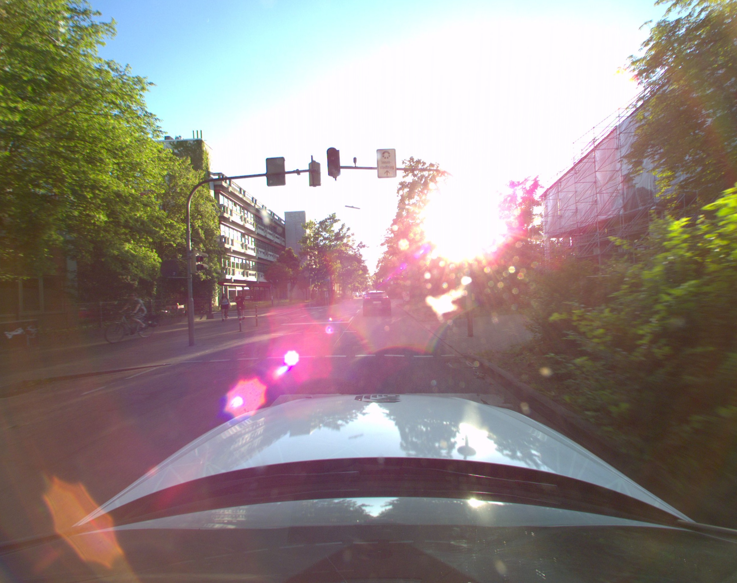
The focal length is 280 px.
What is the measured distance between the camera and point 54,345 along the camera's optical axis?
9477mm

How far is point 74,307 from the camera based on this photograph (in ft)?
46.3

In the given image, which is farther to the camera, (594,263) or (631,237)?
(631,237)

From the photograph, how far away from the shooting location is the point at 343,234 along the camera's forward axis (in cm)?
3999

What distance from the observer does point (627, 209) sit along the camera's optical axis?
22350mm

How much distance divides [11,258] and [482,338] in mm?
16158

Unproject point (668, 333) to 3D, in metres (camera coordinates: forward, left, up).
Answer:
(2.42, -2.59, -0.38)

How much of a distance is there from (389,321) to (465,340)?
20.3ft

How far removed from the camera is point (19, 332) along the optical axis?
8.39 m

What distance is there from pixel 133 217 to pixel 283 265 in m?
29.1

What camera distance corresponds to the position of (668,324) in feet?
7.91

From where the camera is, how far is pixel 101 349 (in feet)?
27.7

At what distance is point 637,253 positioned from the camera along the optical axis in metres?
3.68

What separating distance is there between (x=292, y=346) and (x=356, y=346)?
2.05 meters

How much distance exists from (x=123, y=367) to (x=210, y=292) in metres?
13.6

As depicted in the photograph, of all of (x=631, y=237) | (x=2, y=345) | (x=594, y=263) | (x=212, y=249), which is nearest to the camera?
(x=594, y=263)

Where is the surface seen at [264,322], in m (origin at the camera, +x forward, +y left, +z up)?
(15.43, 6.10, -1.81)

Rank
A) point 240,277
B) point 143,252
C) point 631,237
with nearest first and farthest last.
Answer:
point 143,252
point 631,237
point 240,277

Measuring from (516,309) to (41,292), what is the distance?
19.7m

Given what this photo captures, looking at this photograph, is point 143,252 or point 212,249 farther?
point 212,249

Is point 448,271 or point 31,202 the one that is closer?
point 31,202

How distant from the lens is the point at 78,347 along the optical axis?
9139mm

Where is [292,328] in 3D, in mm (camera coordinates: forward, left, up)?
(12496, 3694, -1709)
